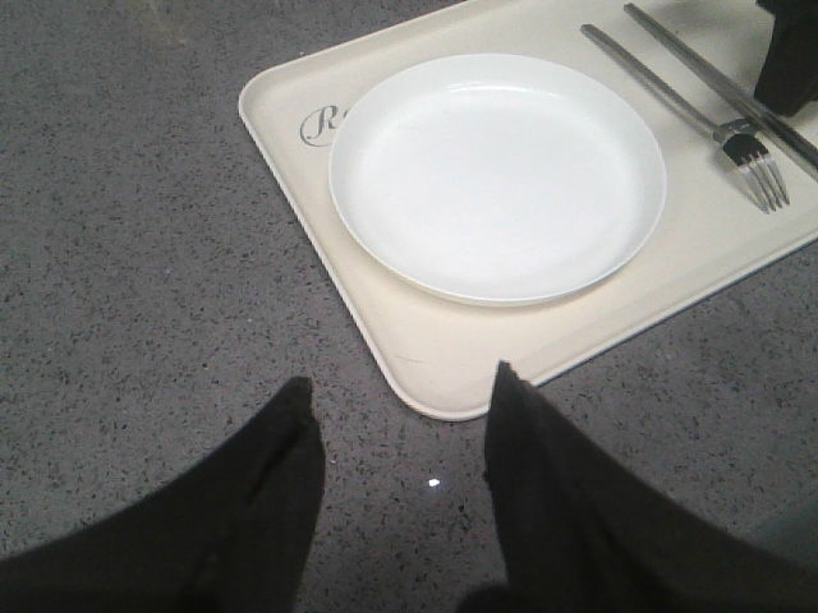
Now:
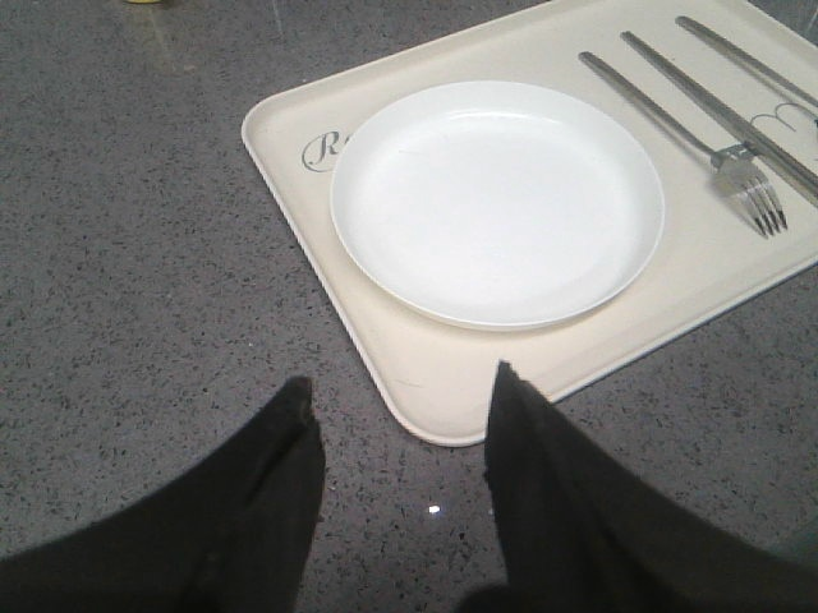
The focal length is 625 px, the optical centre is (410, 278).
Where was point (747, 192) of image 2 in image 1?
[749, 167]
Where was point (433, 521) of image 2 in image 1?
[433, 494]
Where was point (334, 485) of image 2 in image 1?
[334, 459]
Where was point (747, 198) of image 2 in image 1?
[749, 173]
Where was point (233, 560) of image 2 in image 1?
on the gripper
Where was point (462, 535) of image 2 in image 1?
[461, 508]
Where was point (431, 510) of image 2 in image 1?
[431, 483]
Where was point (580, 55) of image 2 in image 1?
[582, 27]
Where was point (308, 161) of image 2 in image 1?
[306, 136]
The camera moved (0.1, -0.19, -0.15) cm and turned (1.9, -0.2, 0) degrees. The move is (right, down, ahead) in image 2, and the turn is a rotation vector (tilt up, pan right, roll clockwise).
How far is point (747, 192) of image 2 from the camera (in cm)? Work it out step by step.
Match in image 1: (749, 167)
Lens distortion: small
With the camera's turn undone = (749, 167) rotated by (-1.9, 0.2, 0) degrees = (750, 188)
Shift in y = 188 − 192 = -4 px, too small to triangulate
Estimated depth ≈ 35.5 cm
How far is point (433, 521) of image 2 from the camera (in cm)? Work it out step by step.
Match in image 1: (433, 494)
Lens distortion: small
With the camera's turn undone = (433, 494) rotated by (-1.9, 0.2, 0) degrees = (435, 518)
Shift in y = 518 − 521 = -3 px, too small to triangulate
Estimated depth ≈ 26.5 cm
